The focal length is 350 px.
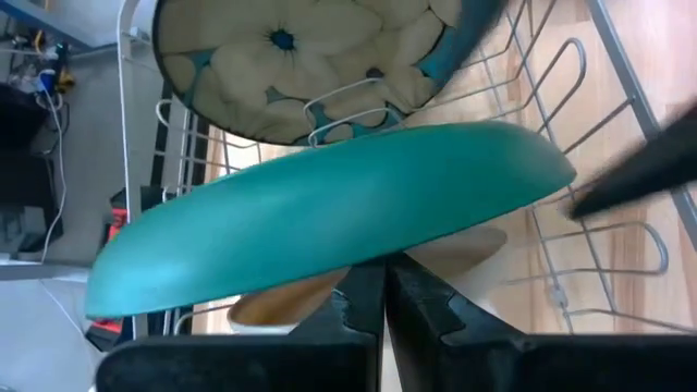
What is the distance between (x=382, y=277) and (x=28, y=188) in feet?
7.727

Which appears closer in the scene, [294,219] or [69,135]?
[294,219]

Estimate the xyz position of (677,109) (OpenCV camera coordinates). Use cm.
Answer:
(24.7, -6.8, 26.4)

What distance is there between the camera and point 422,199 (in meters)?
0.087

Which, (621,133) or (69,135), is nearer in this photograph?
(621,133)

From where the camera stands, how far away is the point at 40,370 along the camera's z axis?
171.9 centimetres

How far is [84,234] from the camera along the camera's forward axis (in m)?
1.734

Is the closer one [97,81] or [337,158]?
[337,158]

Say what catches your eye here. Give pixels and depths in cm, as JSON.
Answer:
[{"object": "flower-patterned plate", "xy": [305, 60], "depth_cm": 26.5}]

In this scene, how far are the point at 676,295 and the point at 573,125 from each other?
14.4cm

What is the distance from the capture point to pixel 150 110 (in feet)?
5.585

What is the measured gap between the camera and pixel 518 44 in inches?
12.19

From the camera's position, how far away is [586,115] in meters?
0.285

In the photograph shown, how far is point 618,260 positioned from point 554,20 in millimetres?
208

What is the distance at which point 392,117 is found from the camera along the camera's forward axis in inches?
13.14

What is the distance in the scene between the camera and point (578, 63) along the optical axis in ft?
0.958

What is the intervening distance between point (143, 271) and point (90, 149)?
7.105ft

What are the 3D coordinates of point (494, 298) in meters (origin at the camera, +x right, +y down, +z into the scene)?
(0.119, 0.083, 0.292)
